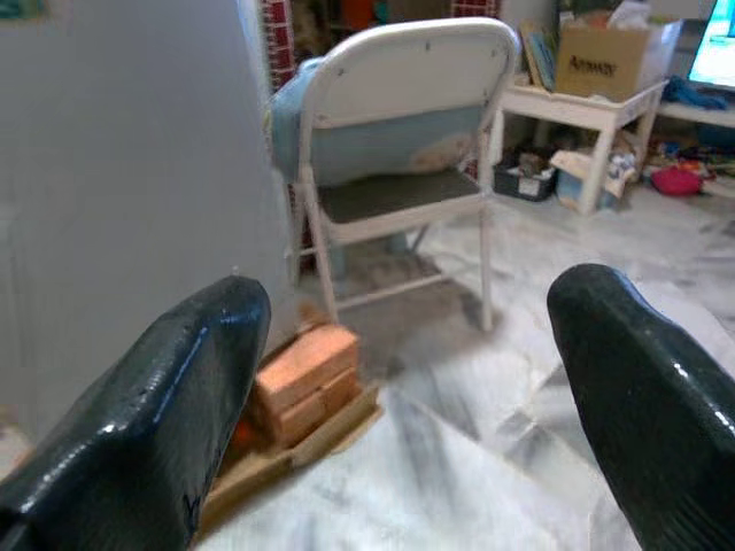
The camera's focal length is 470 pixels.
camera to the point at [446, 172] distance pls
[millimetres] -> 1071 mm
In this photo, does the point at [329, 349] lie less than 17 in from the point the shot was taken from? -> no
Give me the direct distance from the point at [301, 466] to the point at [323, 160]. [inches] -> 24 in
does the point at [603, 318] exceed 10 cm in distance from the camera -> no
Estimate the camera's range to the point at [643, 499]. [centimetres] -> 7 cm
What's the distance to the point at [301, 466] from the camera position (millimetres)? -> 910 mm
